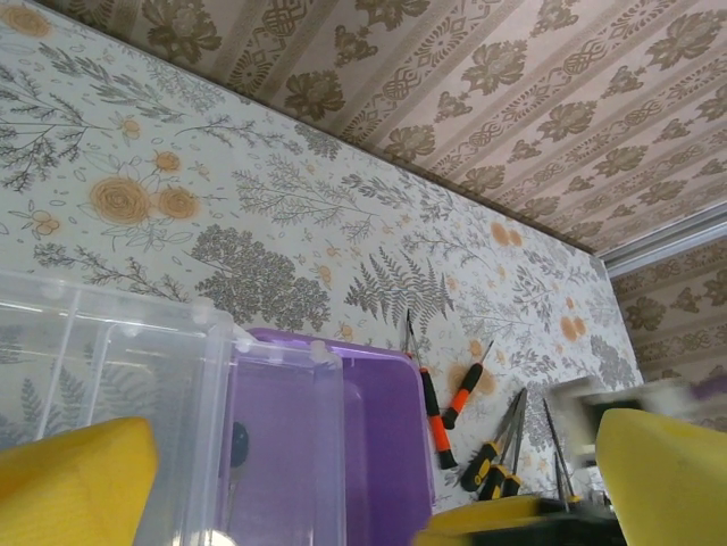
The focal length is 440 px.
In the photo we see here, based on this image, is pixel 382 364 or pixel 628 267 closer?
pixel 382 364

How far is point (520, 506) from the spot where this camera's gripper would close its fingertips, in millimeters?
193

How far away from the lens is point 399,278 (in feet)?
1.58

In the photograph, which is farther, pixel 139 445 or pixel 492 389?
pixel 492 389

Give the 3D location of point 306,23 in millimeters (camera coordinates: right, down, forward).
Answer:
(-57, -232, 407)

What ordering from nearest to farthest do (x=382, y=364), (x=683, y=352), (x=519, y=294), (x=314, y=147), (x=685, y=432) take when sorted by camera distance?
(x=685, y=432) < (x=382, y=364) < (x=314, y=147) < (x=519, y=294) < (x=683, y=352)

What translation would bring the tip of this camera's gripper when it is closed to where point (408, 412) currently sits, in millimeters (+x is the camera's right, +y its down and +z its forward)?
(29, 71, 241)

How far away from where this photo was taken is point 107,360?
283mm

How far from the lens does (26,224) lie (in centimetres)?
28.5

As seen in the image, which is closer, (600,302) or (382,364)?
(382,364)

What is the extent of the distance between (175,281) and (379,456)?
0.21 metres

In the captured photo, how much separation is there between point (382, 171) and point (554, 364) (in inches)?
13.99

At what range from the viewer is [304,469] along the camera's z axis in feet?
1.09

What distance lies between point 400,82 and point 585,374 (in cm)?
49.0

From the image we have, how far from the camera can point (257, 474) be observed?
309mm

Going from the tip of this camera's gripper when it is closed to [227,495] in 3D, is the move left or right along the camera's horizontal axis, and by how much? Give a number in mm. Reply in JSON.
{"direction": "left", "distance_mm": 94}

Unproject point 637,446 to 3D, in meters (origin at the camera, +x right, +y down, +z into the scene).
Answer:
(0.049, 0.031, 0.080)

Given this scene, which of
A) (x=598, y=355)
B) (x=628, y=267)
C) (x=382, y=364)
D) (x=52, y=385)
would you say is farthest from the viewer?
(x=628, y=267)

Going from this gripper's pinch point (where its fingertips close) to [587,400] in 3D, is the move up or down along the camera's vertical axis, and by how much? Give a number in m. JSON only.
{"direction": "down", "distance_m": 0.026}

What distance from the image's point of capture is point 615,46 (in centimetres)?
45.6

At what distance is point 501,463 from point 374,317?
205 mm

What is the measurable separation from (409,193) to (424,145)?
0.07 meters

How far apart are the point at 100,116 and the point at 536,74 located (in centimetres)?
42.8

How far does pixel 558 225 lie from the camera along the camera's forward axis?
0.78 meters

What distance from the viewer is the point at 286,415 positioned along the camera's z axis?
0.34m

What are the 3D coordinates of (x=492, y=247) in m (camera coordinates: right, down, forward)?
(0.177, -0.037, 0.628)

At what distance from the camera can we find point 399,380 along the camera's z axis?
0.35 metres
